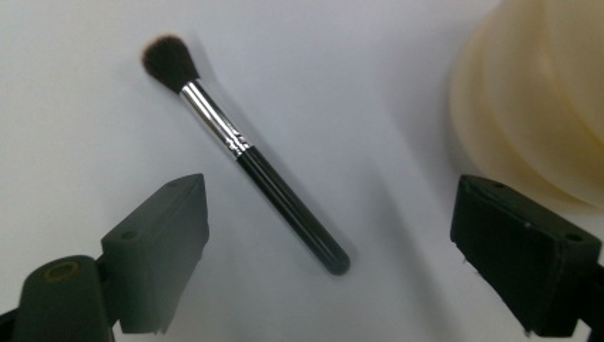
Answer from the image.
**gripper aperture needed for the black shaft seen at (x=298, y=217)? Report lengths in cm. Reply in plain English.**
The width across the black shaft seen at (x=298, y=217) works out to 1.1 centimetres.

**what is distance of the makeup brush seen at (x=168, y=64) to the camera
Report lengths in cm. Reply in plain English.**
The makeup brush seen at (x=168, y=64) has a depth from the camera of 15.6 centimetres.

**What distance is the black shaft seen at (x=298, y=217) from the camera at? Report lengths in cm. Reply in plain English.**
The black shaft seen at (x=298, y=217) appears at a camera distance of 14.7 centimetres.

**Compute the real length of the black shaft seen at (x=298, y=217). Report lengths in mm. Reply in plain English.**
Measured along its longest side, the black shaft seen at (x=298, y=217) is about 74 millimetres.

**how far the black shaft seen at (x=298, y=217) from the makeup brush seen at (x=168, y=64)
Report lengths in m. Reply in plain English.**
A string stretched from the black shaft seen at (x=298, y=217) to the makeup brush seen at (x=168, y=64) would measure 0.101 metres.

